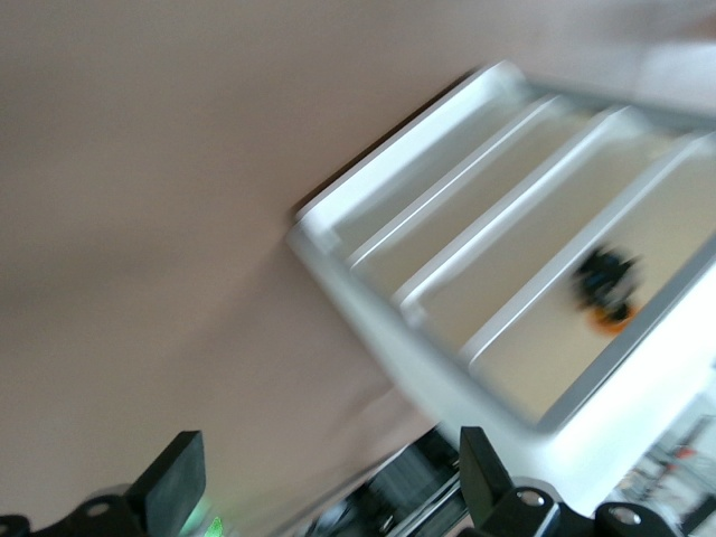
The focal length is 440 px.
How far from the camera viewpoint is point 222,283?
395mm

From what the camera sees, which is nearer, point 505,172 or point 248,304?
point 505,172

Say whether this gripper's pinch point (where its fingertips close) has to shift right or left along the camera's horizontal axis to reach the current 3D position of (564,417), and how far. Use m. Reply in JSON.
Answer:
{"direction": "right", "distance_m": 0.121}

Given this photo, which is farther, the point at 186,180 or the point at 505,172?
the point at 505,172

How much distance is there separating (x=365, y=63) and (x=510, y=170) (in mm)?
156

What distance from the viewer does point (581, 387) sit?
9.56 inches

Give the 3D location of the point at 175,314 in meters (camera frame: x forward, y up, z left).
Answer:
(0.383, -0.037, 0.165)

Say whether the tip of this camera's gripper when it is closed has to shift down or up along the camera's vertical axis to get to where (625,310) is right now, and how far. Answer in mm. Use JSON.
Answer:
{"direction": "up", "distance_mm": 36}

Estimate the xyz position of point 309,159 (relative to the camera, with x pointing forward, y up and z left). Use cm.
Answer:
(38.5, 10.1, 4.6)

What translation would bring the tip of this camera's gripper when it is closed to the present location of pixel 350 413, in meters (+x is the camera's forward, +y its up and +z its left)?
(0.464, -0.141, 0.005)

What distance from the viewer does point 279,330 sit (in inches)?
18.31

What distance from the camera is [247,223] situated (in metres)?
0.38

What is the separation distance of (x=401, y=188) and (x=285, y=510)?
522 millimetres

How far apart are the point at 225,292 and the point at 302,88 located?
192 millimetres

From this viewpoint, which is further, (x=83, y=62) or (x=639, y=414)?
(x=639, y=414)

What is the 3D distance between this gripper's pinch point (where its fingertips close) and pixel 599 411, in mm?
179

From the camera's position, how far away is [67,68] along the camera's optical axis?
0.26 metres

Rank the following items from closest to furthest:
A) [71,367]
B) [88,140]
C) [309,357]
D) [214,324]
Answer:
1. [88,140]
2. [71,367]
3. [214,324]
4. [309,357]

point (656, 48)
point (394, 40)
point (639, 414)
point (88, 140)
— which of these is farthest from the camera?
point (656, 48)

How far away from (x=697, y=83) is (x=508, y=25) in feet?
1.79

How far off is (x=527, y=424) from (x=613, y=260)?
150 millimetres

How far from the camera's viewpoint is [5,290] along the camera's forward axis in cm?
29.5

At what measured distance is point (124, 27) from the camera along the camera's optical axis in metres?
0.27

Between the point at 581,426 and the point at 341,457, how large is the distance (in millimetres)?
497

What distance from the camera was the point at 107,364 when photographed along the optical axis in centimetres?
36.7

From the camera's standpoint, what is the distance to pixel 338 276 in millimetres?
355

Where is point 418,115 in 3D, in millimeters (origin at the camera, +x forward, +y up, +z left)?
(419, 153, -56)
